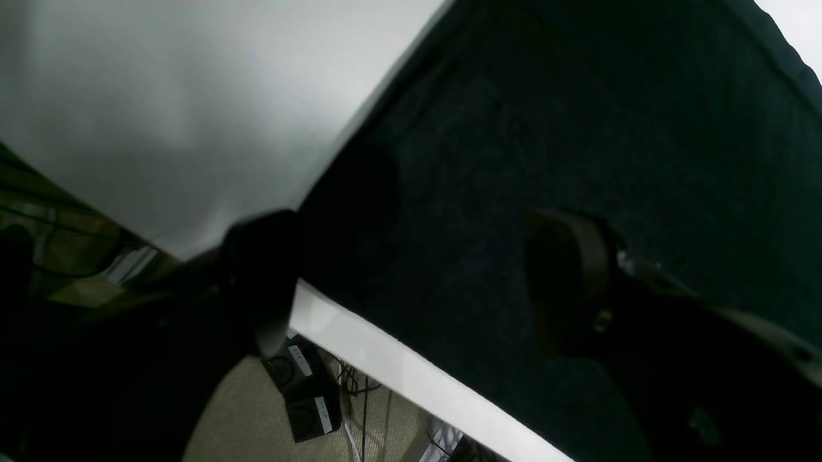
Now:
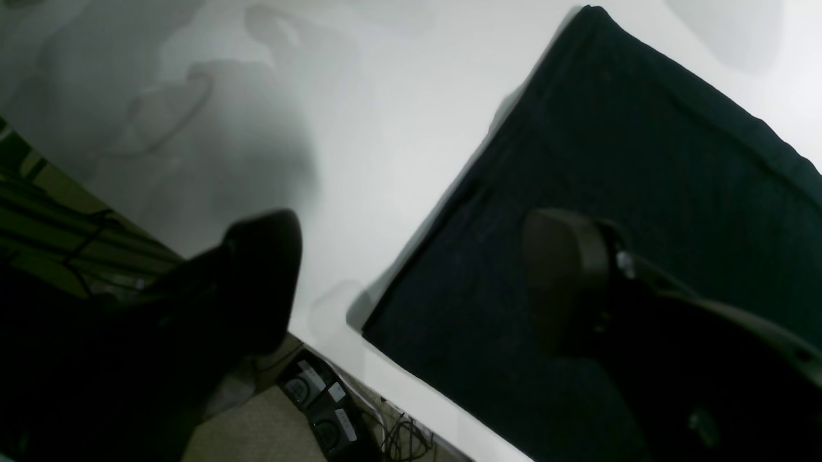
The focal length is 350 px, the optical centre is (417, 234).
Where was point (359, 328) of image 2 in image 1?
hidden
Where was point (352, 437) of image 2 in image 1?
[307, 372]
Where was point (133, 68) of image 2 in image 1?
out of view
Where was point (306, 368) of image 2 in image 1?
hidden
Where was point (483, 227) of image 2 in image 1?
[443, 114]
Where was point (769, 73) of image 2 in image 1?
out of view
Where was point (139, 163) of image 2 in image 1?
out of view
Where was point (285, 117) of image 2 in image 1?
out of view
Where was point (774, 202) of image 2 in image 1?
[779, 107]
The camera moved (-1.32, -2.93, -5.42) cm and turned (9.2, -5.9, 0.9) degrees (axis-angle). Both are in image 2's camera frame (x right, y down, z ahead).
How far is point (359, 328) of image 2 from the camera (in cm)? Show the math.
Same point in image 1: hidden, so can't triangulate
Depth ≈ 22.8 cm
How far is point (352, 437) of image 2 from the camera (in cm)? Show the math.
Same point in image 1: (307, 372)
Lens distortion: small
Without the rotation = (307, 372) rotated by (-9.2, 5.9, -0.9) degrees = (341, 439)
Parallax in x = 341 − 352 = -11 px
Pixels from centre = 341 − 417 = -76 px
Depth = (focal length × move right − pixels from centre × move ahead) ÷ parallax = (350 × (-1.32) − (-76) × (-5.42)) ÷ (-11) = (-462 − 411.92) ÷ (-11) = -873.92 ÷ (-11) = 79.4 cm
